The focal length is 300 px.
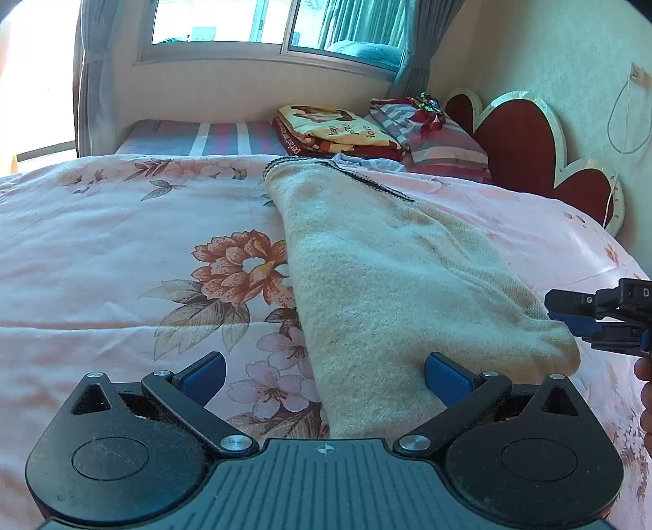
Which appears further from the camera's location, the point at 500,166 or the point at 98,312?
the point at 500,166

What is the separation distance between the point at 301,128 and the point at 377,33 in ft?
7.696

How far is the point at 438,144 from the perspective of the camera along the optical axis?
4.022ft

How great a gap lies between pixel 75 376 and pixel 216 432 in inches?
5.51

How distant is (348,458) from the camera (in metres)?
0.061

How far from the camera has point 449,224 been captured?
28.7cm

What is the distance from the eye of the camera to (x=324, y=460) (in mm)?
60

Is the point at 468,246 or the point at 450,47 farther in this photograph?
the point at 450,47

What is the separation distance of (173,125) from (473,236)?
1.657m

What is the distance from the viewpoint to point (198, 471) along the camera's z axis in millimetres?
52

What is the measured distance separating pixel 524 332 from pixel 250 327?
18.9 cm

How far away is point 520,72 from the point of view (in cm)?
119.2

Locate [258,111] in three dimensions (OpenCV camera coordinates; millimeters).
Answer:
(-402, -1005, 1535)

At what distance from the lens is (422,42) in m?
1.387

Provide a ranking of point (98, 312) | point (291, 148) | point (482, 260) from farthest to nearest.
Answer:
point (291, 148)
point (482, 260)
point (98, 312)

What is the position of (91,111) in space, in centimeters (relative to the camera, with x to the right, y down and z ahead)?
(-126.9, -93.2, 106.5)

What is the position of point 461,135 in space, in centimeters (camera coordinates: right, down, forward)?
(64.6, -72.4, 125.7)

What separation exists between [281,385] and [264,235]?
0.500 feet

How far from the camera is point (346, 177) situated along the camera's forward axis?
0.292 meters

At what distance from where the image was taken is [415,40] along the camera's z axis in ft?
4.530

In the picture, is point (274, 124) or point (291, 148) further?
point (274, 124)

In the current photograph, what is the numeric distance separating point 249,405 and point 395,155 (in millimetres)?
1341

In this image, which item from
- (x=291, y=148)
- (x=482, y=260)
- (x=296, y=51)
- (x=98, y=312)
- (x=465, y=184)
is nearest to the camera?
(x=98, y=312)
